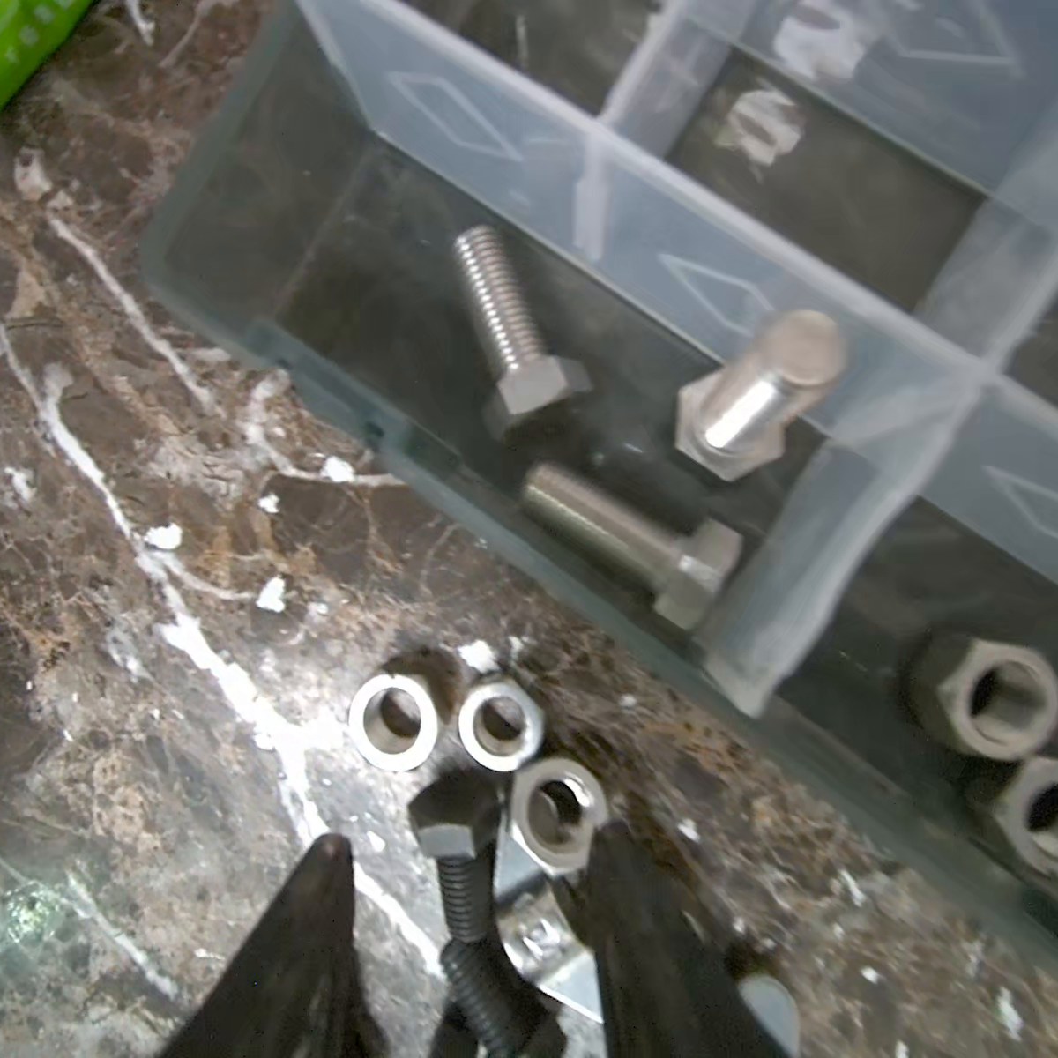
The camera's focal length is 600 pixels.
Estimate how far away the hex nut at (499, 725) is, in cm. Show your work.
True span ≈ 2.2 cm
Opposite edges: (467, 693), (531, 756)
Span in pixels = √((531 - 467)² + (756 - 693)²) = 90 px
Depth = focal length · true span / span in pixels = 600 · 2.2 / 90 = 14.7 cm
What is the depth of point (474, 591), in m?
0.165
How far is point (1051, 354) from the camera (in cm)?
14.0
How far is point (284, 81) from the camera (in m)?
0.131
